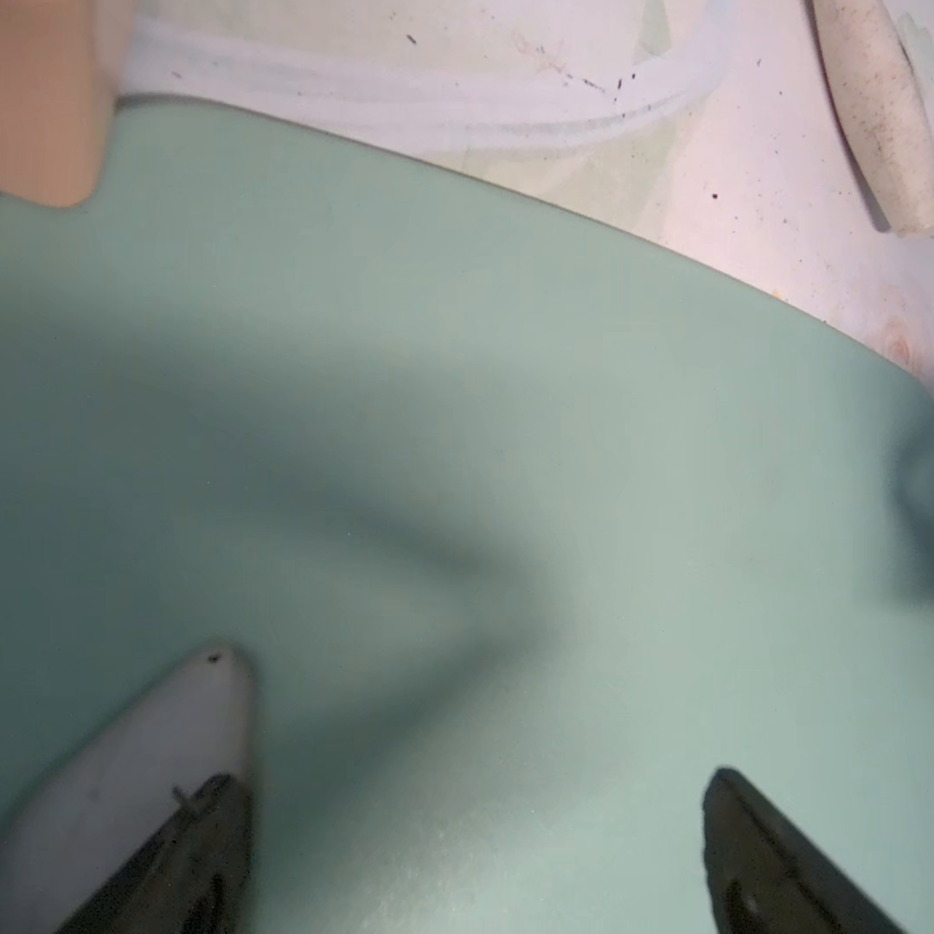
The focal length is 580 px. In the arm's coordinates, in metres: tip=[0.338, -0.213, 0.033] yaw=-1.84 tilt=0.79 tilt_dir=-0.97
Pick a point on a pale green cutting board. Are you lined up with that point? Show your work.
Pale green cutting board: at (316, 406)
Spot straight below the gripper: (420, 725)
Offset right in the image ≈ -0.022 m
Offset up in the image ≈ 0.057 m
Image right, in the arm's axes = (cos(yaw), sin(yaw)) = (cos(-1.84), sin(-1.84)) = (-0.266, -0.964)
Image up, in the arm's axes = (-sin(yaw), cos(yaw)) = (0.964, -0.266)
Move = offset right × image right + offset up × image up = -0.022 × (-0.266, -0.964) + 0.057 × (0.964, -0.266) = (0.061, 0.006) m
Goal = tip + move = (0.338, -0.213) + (0.061, 0.006) = (0.399, -0.207) m
Length of the move = √(0.061² + 0.006²) = 0.061 m
Lined up (within 0.02 m)? 0.061 ≥ 0.02, so no
